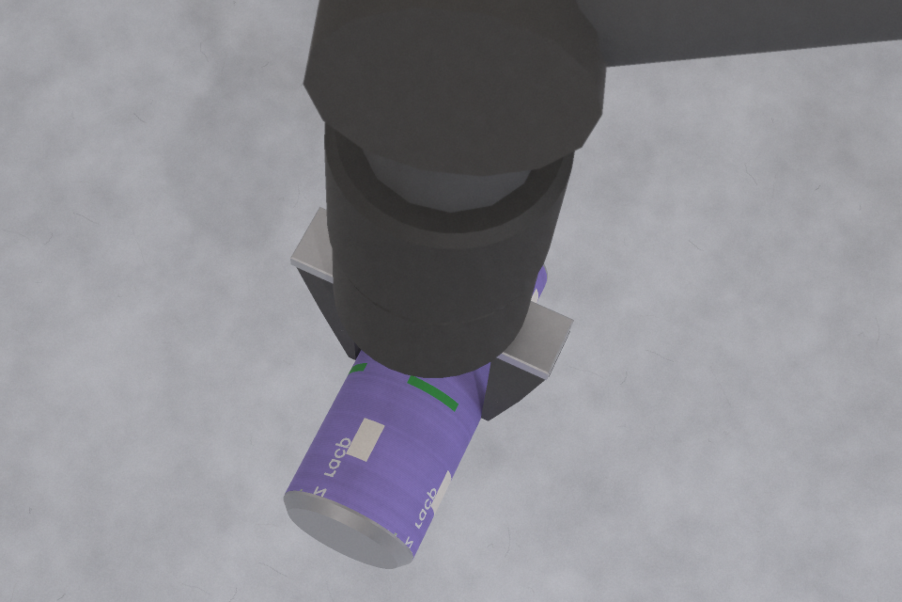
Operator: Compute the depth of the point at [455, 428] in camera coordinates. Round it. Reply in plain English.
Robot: That's 54 cm.
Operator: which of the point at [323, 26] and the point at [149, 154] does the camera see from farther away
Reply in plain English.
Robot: Farther: the point at [149, 154]
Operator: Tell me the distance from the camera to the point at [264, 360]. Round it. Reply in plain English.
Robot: I'd estimate 90 cm.
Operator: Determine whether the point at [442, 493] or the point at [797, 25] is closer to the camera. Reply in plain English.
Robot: The point at [797, 25] is in front.
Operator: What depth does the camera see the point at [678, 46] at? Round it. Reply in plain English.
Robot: That's 30 cm.
